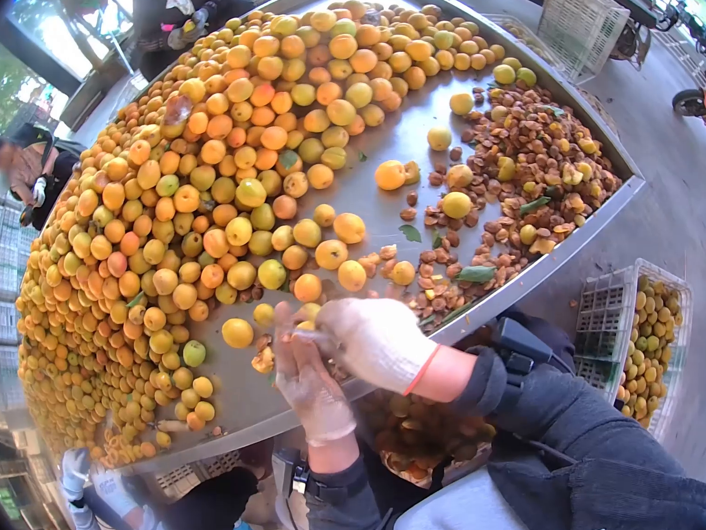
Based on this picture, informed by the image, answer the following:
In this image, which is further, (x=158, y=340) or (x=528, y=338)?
(x=158, y=340)

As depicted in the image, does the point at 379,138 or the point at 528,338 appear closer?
the point at 528,338

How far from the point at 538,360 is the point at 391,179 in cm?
32.4

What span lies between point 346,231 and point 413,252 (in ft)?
0.344

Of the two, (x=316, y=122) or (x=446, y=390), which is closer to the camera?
(x=446, y=390)

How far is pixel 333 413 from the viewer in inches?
9.93

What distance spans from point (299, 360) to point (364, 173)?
326mm

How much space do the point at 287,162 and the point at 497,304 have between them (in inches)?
15.43

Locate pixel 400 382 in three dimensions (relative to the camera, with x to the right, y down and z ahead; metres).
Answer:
(0.044, 0.109, 0.247)

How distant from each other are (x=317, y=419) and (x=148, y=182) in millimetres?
444

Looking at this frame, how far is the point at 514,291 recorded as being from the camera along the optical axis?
0.335 metres

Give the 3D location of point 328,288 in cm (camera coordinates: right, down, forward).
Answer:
(-3.7, 3.5, 43.1)

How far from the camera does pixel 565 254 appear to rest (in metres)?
0.331

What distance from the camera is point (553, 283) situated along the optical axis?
0.763 m

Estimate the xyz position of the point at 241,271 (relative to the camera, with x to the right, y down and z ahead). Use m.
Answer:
(-0.175, 0.009, 0.425)

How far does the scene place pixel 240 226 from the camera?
0.410 metres

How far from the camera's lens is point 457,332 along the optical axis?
33.8 cm

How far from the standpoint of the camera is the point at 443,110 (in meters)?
0.501

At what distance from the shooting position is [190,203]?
0.407 meters

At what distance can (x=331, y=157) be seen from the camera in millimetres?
446

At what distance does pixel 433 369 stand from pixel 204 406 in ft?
1.325
